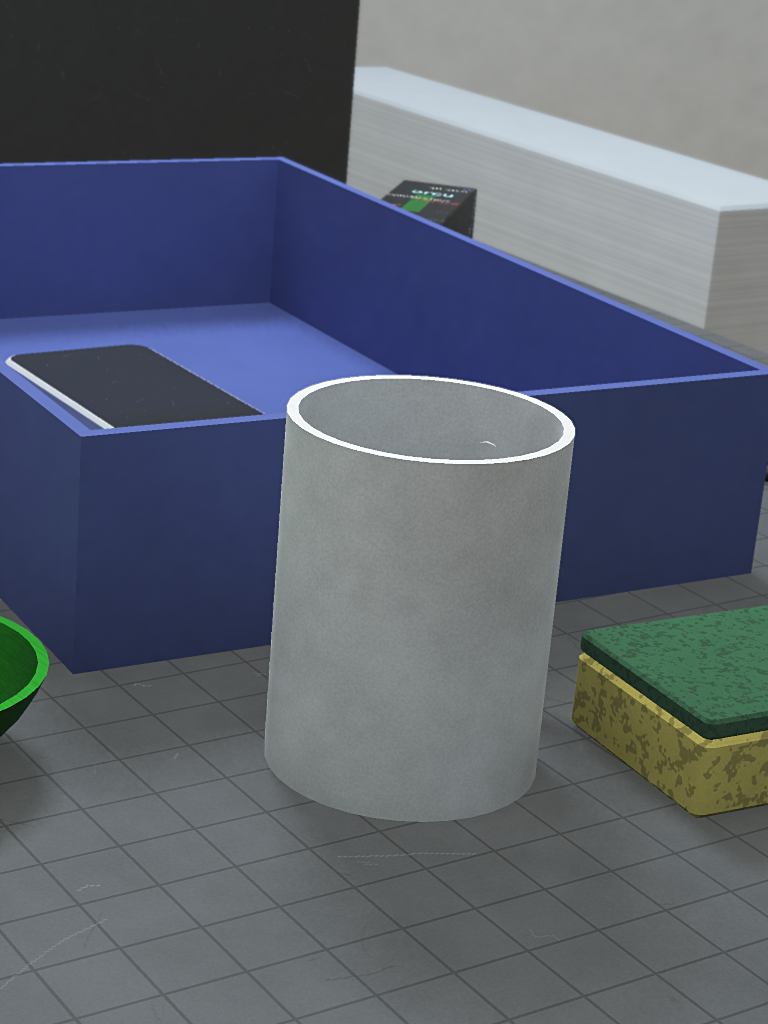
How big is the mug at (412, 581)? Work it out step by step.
Actual size: about 12.6 cm
Opposite edges: (386, 819), (435, 377)
Apparent size = sqrt((435 - 386)^2 + (819 - 377)^2) = 445 px
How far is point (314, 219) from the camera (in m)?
1.015
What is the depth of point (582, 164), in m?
2.093
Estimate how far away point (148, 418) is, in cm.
84.4
